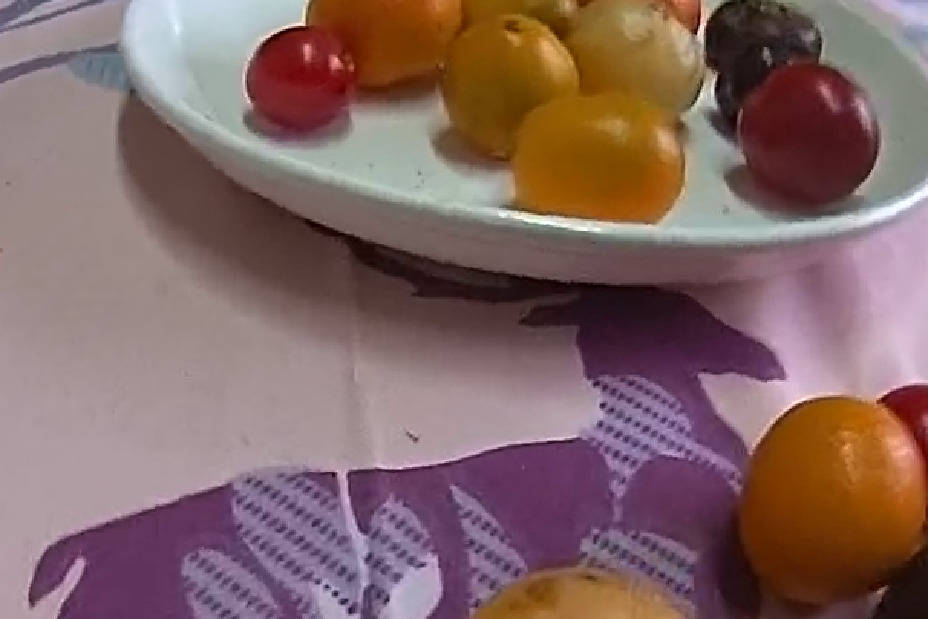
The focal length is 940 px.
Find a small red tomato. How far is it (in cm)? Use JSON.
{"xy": [302, 74], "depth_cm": 24.1}
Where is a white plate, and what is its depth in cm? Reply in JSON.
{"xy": [464, 212], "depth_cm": 18.0}
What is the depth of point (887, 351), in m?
0.21
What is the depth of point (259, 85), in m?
0.25
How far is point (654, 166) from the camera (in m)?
0.20
